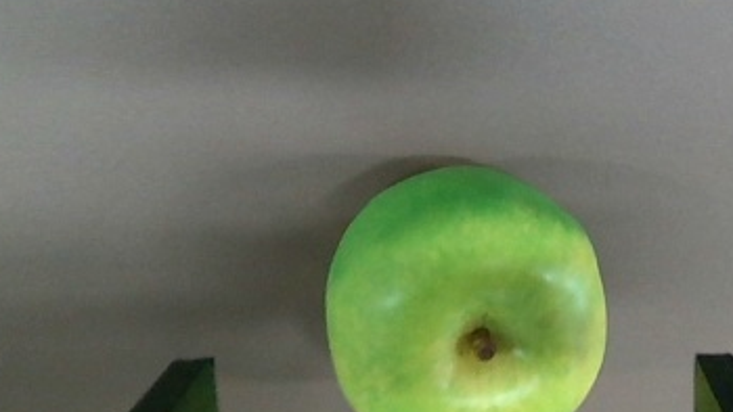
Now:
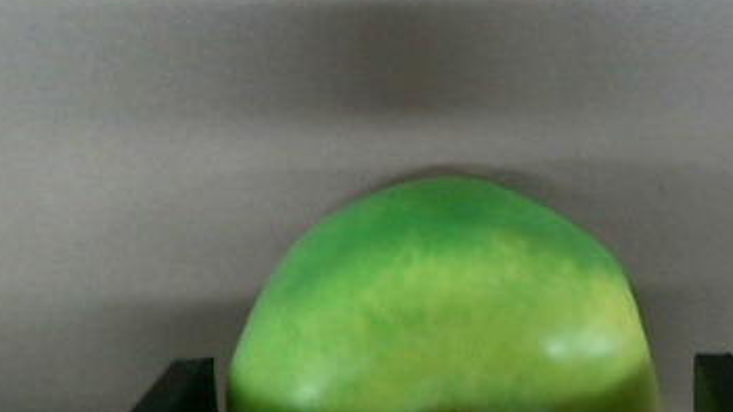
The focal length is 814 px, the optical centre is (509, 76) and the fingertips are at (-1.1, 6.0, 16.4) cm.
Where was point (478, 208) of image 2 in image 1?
[500, 187]
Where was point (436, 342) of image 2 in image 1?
[481, 269]
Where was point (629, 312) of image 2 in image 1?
[593, 258]
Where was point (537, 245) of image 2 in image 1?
[539, 213]
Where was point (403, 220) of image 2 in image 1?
[454, 194]
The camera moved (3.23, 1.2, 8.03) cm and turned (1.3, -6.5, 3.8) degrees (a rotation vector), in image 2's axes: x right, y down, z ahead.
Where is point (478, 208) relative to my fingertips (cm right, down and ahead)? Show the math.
Same point in image 1: (500, 187)
Lens distortion: small
Without the rotation = (500, 187) rotated by (-1.3, 6.5, -3.8) degrees = (601, 204)
Parallax in x = 601 - 478 = 123 px
Pixels from centre = 601 - 509 = 92 px
Depth = (focal length * move right - pixels from centre * move ahead) / parallax = (814 * 3.23 - 92 * 8.03) / 123 = (2629.22 - 738.76) / 123 = 1890.46 / 123 = 15.4 cm
Right of the camera = (x - centre x) * depth / focal length = (478 - 509) * 15.4 / 814 = -0.6 cm
Down from the camera = (y - centre y) * depth / focal length = (208 - 76) * 15.4 / 814 = 2.5 cm
Offset = (right, down, depth) - fingertips = (-0.6, 2.5, 15.4) - (-1.1, 6.0, 16.4) = (0.5, -3.5, -1.0) cm
Between the fingers? no
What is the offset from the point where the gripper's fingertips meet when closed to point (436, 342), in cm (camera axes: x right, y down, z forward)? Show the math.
Same point in image 1: (481, 269)
Lens distortion: small
Without the rotation = (481, 269) rotated by (-1.3, 6.5, -3.8) degrees = (587, 288)
Parallax in x = 587 - 436 = 151 px
Pixels from centre = 587 - 509 = 78 px
Depth = (focal length * move right - pixels from centre * move ahead) / parallax = (814 * 3.23 - 78 * 8.03) / 151 = (2629.22 - 626.34) / 151 = 2002.88 / 151 = 13.3 cm
Right of the camera = (x - centre x) * depth / focal length = (436 - 509) * 13.3 / 814 = -1.2 cm
Down from the camera = (y - centre y) * depth / focal length = (342 - 76) * 13.3 / 814 = 4.3 cm
Offset = (right, down, depth) - fingertips = (-1.2, 4.3, 13.3) - (-1.1, 6.0, 16.4) = (-0.1, -1.7, -3.1) cm
Between the fingers? no
